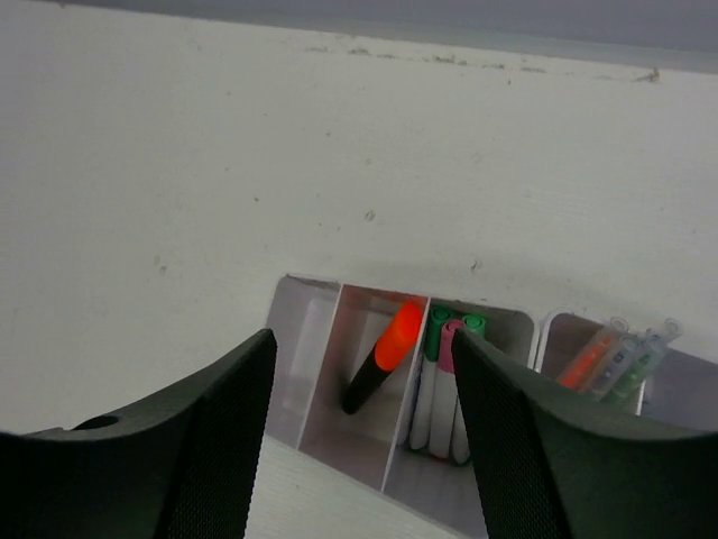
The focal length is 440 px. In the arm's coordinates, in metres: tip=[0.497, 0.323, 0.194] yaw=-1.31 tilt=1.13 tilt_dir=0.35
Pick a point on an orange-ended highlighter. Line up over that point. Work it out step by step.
Orange-ended highlighter: at (399, 337)
Spot straight below the gripper: (398, 352)
Gap right in the picture ≈ 0.002 m
Gap up in the picture ≈ 0.008 m
Picture right, in the arm's axes = (cos(yaw), sin(yaw)) = (cos(-1.31), sin(-1.31)) = (0.258, -0.966)
Picture up, in the arm's axes = (-sin(yaw), cos(yaw)) = (0.966, 0.258)
Move = gap right · picture right + gap up · picture up = 0.002 · (0.258, -0.966) + 0.008 · (0.966, 0.258) = (0.008, 0.000) m
New position = tip + move = (0.497, 0.323) + (0.008, 0.000) = (0.505, 0.323) m
Distance to move = √(0.008² + 0.000²) = 0.008 m
Lined up before moving (within 0.02 m)? 0.008 < 0.02, so yes
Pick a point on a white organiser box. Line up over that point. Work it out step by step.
White organiser box: at (338, 308)
Spot straight below the gripper: (398, 352)
Gap right in the picture ≈ -0.031 m
Gap up in the picture ≈ 0.023 m
Picture right, in the arm's axes = (cos(yaw), sin(yaw)) = (cos(-1.31), sin(-1.31)) = (0.258, -0.966)
Picture up, in the arm's axes = (-sin(yaw), cos(yaw)) = (0.966, 0.258)
Move = gap right · picture right + gap up · picture up = -0.031 · (0.258, -0.966) + 0.023 · (0.966, 0.258) = (0.014, 0.036) m
New position = tip + move = (0.497, 0.323) + (0.014, 0.036) = (0.511, 0.359) m
Distance to move = √(0.014² + 0.036²) = 0.039 m
Lined up before moving (within 0.02 m)? 0.039 ≥ 0.02, so no
